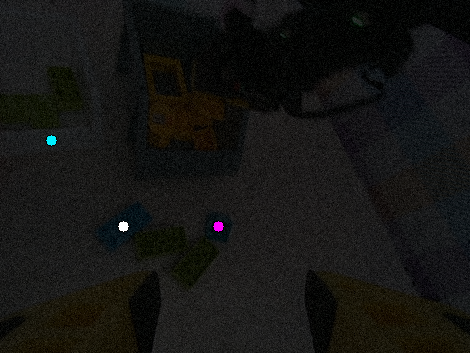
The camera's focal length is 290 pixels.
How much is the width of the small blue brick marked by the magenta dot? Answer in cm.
3.8
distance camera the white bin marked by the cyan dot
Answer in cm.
34.0
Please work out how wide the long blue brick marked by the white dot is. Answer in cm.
3.3
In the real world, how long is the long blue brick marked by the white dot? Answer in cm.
6.5
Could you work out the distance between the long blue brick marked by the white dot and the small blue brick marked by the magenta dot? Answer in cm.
12.6
